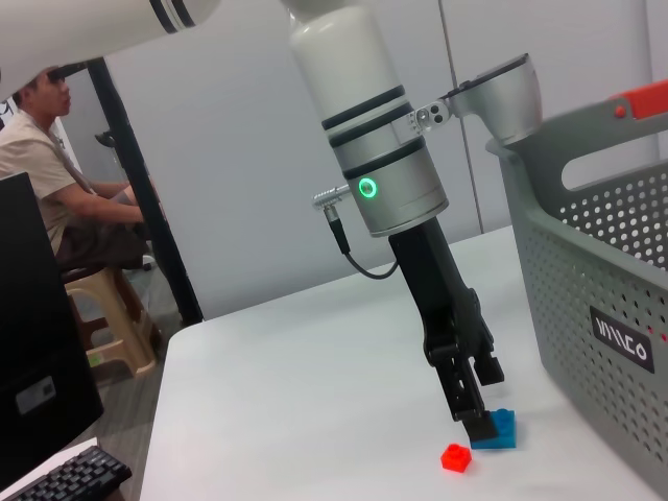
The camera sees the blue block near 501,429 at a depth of 45.3 centimeters.
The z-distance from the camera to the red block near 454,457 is 43.7 centimeters.
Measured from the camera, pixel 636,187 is 52.0 centimeters away.
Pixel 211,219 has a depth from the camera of 80.7 centimeters.
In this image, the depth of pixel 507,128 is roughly 39.2 centimeters.
